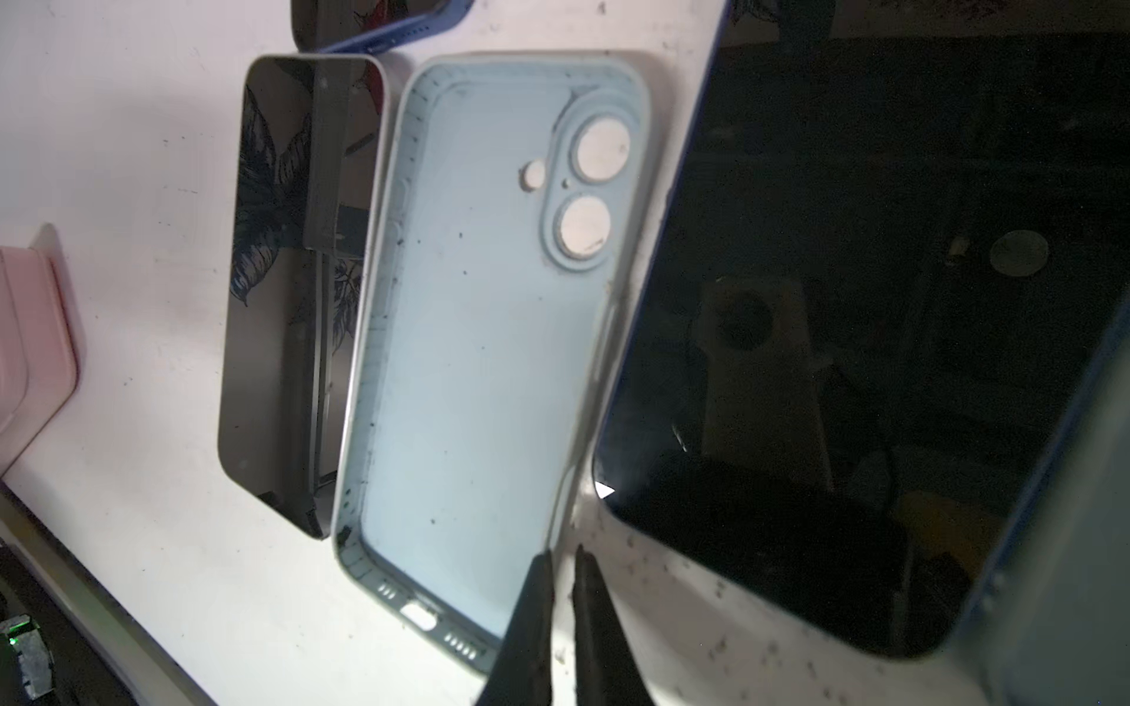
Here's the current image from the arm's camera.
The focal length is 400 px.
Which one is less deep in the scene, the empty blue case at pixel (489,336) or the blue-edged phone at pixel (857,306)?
Should be the blue-edged phone.
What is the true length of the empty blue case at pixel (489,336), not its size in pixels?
I'd put the empty blue case at pixel (489,336) at 158 millimeters.
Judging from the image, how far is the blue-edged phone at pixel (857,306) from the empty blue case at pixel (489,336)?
Close to 84 millimeters.
